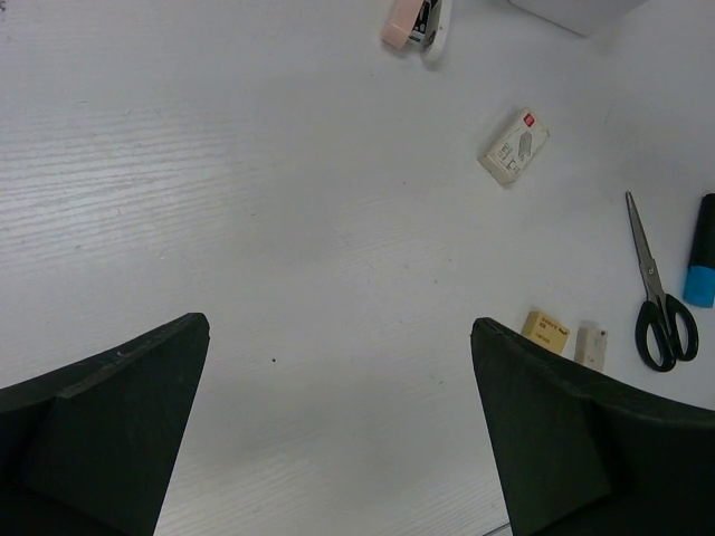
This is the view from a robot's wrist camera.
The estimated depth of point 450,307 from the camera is 320 millimetres.
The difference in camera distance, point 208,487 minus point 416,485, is -40 millimetres.
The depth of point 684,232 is 393 millimetres.
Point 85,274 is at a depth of 251 millimetres.
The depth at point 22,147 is 244 millimetres.
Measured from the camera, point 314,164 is 294 millimetres away.
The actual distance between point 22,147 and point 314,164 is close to 168 millimetres.
